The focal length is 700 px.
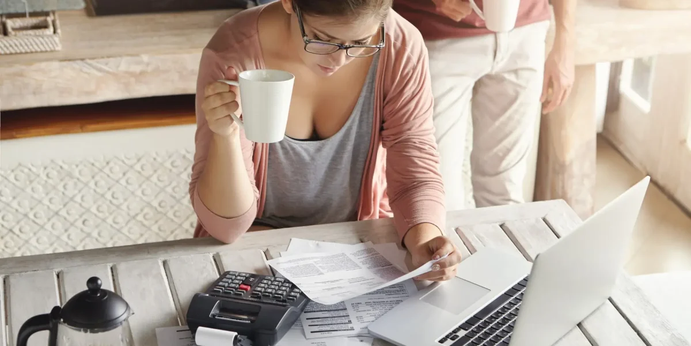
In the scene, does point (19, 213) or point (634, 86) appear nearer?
point (19, 213)

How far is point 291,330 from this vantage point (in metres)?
0.99

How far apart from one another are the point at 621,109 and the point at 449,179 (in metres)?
1.48

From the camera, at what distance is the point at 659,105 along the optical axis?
2818mm

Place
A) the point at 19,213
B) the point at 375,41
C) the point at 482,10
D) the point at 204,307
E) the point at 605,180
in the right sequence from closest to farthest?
1. the point at 204,307
2. the point at 375,41
3. the point at 482,10
4. the point at 19,213
5. the point at 605,180

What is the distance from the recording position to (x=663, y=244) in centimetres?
252

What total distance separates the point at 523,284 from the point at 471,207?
4.84 feet

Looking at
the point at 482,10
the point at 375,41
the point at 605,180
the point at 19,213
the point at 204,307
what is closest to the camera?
the point at 204,307

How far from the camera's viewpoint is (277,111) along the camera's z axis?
98cm

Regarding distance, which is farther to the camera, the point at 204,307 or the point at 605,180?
the point at 605,180

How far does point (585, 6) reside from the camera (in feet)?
7.98

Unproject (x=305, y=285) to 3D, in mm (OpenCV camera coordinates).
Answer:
(-61, 170, 1064)

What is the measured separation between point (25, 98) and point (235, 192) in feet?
3.81

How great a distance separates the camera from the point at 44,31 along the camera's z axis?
6.91 ft

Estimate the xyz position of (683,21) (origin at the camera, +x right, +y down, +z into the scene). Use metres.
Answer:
(1.16, -0.52, 2.40)

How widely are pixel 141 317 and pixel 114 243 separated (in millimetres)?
1440

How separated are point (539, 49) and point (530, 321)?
4.31 ft

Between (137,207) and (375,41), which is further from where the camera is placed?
(137,207)

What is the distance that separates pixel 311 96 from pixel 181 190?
115 cm

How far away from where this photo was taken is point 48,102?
2.10m

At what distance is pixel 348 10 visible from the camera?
1.09 meters

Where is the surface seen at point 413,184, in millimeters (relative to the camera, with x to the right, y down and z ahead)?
(128, 21, 1329)

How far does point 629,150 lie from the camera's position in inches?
122
